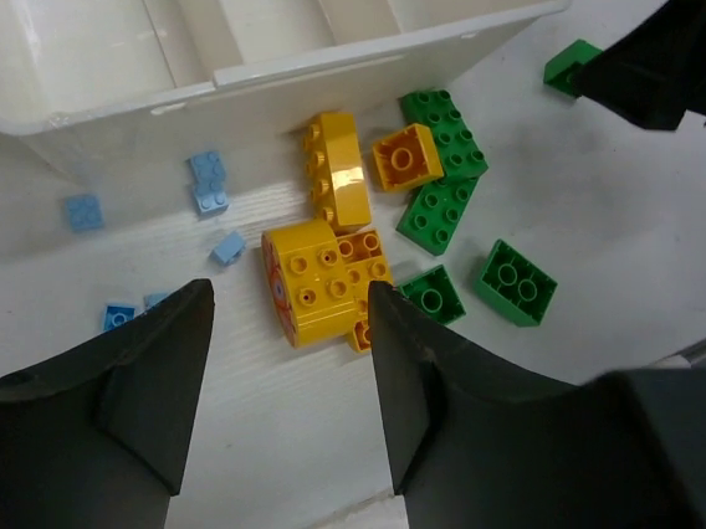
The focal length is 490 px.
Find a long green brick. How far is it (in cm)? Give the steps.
Location: (510, 283)
Endpoints: (485, 265), (546, 311)
Size in the image = sqrt((546 - 485)^2 + (311 - 265)^2) = 76 px
Actual size ≈ 4.6 cm
Distance from the camera = focal length * actual size / size in the image = 490 * 4.6 / 76 = 29.7 cm
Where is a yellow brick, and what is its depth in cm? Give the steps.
Location: (339, 193)
Endpoints: (324, 113), (345, 232)
Size in the image = sqrt((345 - 324)^2 + (232 - 113)^2) = 121 px
Actual size ≈ 6.7 cm
Distance from the camera = focal length * actual size / size in the image = 490 * 6.7 / 121 = 27.1 cm
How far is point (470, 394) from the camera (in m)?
0.06
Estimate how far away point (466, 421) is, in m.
0.06
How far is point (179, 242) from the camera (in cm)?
26.1
